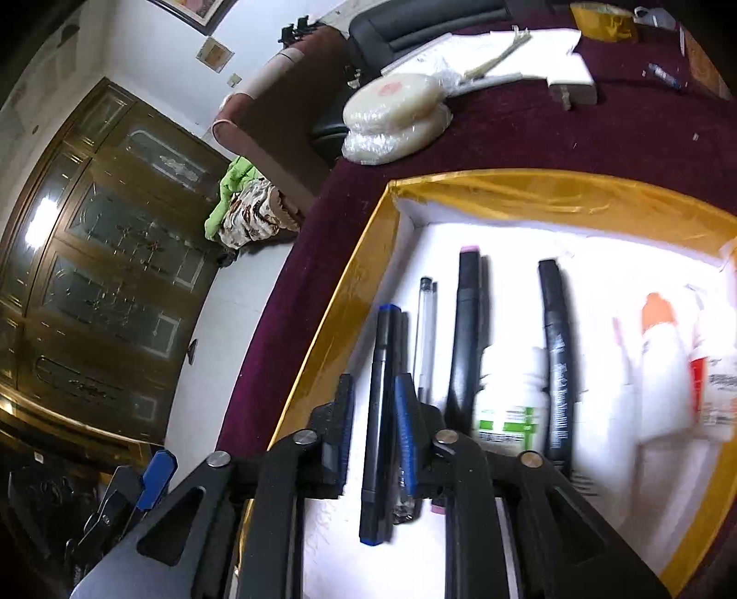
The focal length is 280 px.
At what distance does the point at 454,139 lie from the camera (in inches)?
8.48

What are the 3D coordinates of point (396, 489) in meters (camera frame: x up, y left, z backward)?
(-0.094, -0.014, -0.129)

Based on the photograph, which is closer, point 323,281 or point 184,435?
point 323,281

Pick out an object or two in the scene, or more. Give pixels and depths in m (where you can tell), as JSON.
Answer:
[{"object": "white charger", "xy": [571, 88]}, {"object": "clear pen", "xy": [426, 337]}, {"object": "blue-capped black marker", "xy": [378, 415], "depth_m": 0.141}, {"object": "pink-tipped black marker", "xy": [465, 337], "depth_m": 0.136}]

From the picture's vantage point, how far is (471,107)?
0.22m

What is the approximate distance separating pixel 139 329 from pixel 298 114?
2380 millimetres

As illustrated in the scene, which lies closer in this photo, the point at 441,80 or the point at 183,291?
the point at 441,80

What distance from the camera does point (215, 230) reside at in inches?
75.82

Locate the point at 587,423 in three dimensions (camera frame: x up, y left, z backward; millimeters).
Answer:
(-49, -95, -89)

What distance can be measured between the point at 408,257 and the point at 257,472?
0.523 ft

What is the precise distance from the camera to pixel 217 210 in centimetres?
184.9

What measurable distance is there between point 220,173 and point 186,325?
1675 mm

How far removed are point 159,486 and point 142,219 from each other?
2.91m

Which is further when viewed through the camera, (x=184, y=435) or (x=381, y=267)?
(x=184, y=435)

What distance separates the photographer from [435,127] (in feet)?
0.73

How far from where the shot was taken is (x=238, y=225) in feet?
5.56

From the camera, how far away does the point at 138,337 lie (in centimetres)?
202.7

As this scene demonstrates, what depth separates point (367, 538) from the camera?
0.385 ft
